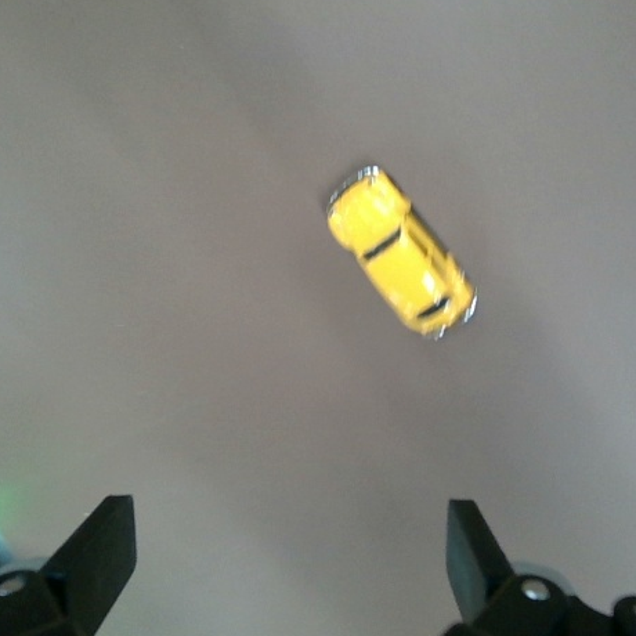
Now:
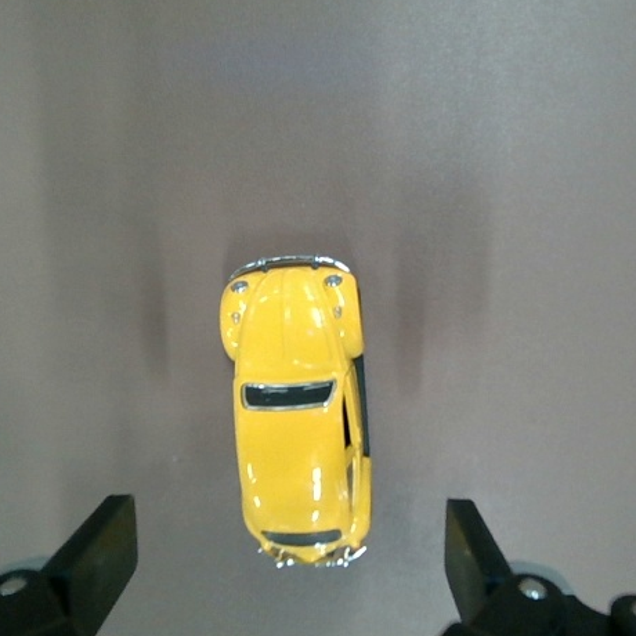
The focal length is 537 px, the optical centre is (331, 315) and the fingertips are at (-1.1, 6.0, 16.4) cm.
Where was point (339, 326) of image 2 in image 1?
[389, 200]
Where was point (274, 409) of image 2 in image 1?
[381, 255]
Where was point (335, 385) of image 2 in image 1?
[401, 227]
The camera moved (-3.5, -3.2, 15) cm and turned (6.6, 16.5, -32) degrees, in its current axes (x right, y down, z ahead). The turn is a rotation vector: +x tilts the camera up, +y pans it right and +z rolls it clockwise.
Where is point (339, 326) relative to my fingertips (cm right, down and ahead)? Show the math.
Match in image 1: (389, 200)
Lens distortion: small
Without the rotation = (389, 200) rotated by (-6.6, -16.5, 32) degrees = (276, 266)
Shift in x = 276 − 339 = -63 px
Pixels from centre = 276 − 331 = -55 px
Depth = (focal length × move right − pixels from centre × move ahead) ÷ shift = (537 × (-3.5) − (-55) × 15) ÷ (-63) = (-1879.5 − (-825)) ÷ (-63) = -1054.5 ÷ (-63) = 16.7 cm
Right of the camera = (x − centre x) × depth ÷ focal length = (339 − 331) × 16.7 ÷ 537 = 0.2 cm
Down from the camera = (y − centre y) × depth ÷ focal length = (326 − 315) × 16.7 ÷ 537 = 0.3 cm
Offset = (right, down, depth) − fingertips = (0.2, 0.3, 16.7) − (-1.1, 6.0, 16.4) = (1.3, -5.7, 0.3) cm
Is that point where the fingertips would close? no
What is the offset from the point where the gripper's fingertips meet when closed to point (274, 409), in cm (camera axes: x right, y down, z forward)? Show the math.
Match in image 1: (381, 255)
Lens distortion: small
Without the rotation = (381, 255) rotated by (-6.6, -16.5, 32) degrees = (240, 307)
Shift in y = 307 − 409 = -102 px
Pixels from centre = 307 − 315 = -8 px
Depth = (focal length × move down − pixels from centre × move ahead) ÷ shift = (537 × (-3.2) − (-8) × 15) ÷ (-102) = (-1718.4 − (-120)) ÷ (-102) = -1598.4 ÷ (-102) = 15.7 cm
Right of the camera = (x − centre x) × depth ÷ focal length = (274 − 331) × 15.7 ÷ 537 = -1.7 cm
Down from the camera = (y − centre y) × depth ÷ focal length = (409 − 315) × 15.7 ÷ 537 = 2.7 cm
Offset = (right, down, depth) − fingertips = (-1.7, 2.7, 15.7) − (-1.1, 6.0, 16.4) = (-0.6, -3.3, -0.7) cm
Is that point where the fingertips would close? no
